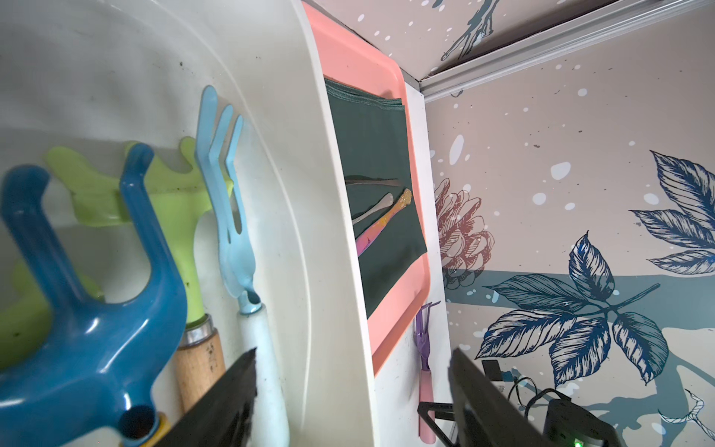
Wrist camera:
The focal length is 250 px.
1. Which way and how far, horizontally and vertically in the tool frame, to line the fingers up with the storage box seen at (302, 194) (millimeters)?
34 to the left / 25 up
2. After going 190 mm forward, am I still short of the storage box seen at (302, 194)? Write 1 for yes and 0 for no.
0
